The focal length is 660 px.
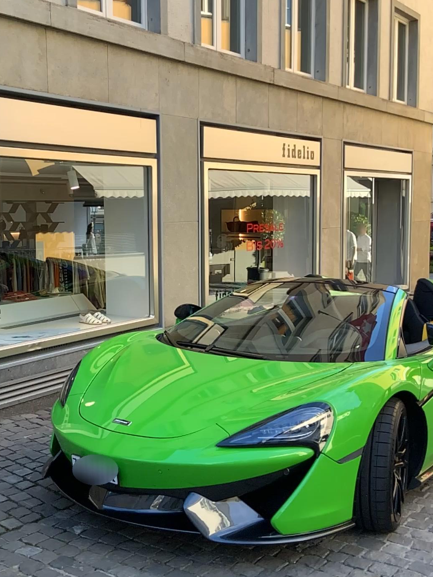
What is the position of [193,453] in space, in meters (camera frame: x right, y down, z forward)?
(-0.10, 0.70, 2.85)

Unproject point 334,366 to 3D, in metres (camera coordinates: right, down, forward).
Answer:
(0.60, 0.40, 3.44)

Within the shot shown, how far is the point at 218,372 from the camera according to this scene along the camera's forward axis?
3394mm

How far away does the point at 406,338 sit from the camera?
4.54 meters

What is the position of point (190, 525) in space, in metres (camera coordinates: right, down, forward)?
(-0.11, 1.01, 2.88)

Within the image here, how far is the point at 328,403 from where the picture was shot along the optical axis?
3027 mm

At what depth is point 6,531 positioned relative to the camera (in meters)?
3.20

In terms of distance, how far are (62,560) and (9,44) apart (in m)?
3.47

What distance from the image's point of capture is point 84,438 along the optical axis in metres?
3.14

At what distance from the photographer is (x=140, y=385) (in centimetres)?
341

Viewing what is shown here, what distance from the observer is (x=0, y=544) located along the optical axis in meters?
3.07

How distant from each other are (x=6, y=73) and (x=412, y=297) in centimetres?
322

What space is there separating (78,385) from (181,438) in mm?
975

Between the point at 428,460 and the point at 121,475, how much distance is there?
1844 millimetres

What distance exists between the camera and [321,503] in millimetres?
2900

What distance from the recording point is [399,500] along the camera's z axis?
358 centimetres
